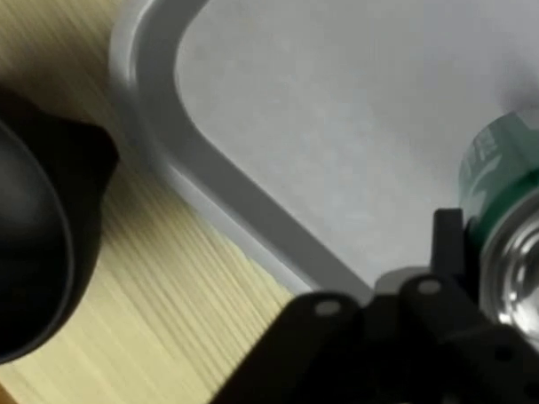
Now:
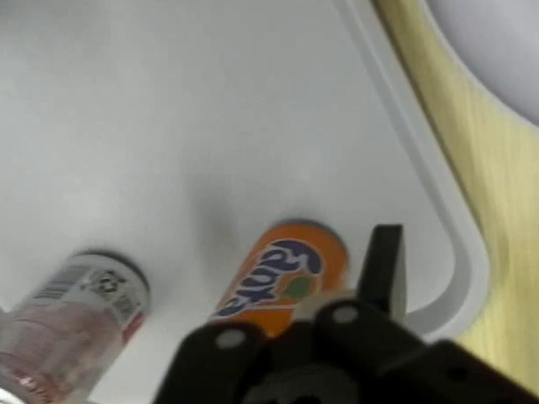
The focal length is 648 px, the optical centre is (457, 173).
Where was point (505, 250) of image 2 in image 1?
out of view
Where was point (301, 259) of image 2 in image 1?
out of view
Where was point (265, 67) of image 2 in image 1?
out of view
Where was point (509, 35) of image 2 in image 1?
out of view
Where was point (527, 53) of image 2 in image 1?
out of view
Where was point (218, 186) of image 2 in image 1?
out of view
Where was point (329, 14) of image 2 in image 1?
out of view
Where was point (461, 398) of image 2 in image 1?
on the gripper
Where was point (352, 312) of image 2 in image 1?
on the gripper
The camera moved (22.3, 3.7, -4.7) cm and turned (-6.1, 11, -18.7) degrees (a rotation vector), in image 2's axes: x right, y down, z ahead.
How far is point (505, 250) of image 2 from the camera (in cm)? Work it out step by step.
In image 1: out of view, so can't triangulate
Estimated depth: about 37.0 cm
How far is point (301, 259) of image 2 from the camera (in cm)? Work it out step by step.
In image 1: out of view, so can't triangulate
Estimated depth: about 32.5 cm
